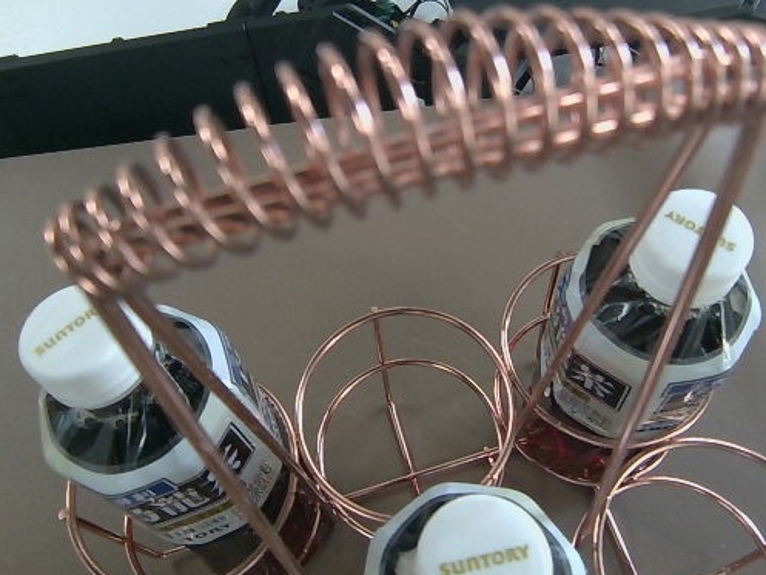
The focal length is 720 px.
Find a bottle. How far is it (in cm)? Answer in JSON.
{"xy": [469, 546], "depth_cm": 15.7}
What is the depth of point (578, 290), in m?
0.238
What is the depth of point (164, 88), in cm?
52.4
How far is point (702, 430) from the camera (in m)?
0.386
